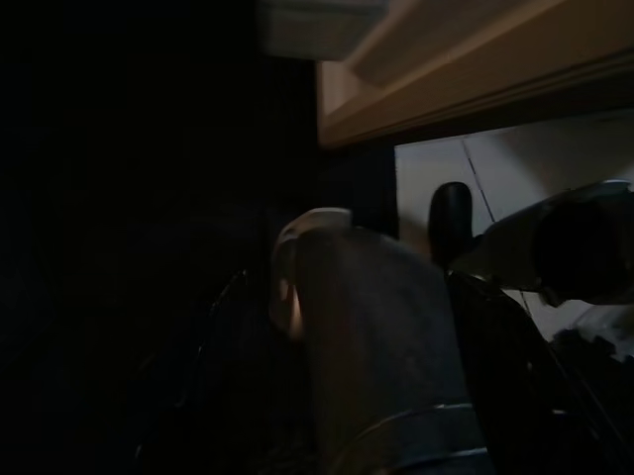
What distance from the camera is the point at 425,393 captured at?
4.45 inches

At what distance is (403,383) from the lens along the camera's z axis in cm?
11.8

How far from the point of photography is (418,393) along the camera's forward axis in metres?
0.114

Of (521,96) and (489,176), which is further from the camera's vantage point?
(489,176)

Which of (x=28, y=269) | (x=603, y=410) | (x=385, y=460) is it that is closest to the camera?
(x=603, y=410)

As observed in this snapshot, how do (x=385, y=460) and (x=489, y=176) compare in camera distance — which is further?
(x=489, y=176)

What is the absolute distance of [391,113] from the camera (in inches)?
9.59

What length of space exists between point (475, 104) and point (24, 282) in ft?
2.136

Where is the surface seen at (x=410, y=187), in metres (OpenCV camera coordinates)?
(0.148, -0.082, 0.651)

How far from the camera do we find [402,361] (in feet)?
0.407

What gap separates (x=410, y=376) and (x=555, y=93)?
0.343 ft

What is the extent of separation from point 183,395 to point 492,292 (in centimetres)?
6.8

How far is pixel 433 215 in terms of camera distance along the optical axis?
64.9cm

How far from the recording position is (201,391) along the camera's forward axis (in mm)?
69

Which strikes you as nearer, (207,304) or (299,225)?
(207,304)

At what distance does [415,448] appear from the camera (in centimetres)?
10.1

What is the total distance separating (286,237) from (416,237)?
38.4 centimetres

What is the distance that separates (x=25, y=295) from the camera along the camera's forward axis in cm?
57.3

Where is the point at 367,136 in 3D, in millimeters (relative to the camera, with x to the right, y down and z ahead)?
(35, -76, 298)

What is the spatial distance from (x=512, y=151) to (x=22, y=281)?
0.790 meters

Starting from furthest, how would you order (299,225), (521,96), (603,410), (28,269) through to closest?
(28,269), (299,225), (521,96), (603,410)

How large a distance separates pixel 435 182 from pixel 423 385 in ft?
1.900

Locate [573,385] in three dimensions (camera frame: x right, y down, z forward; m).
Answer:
(0.042, 0.025, 0.066)
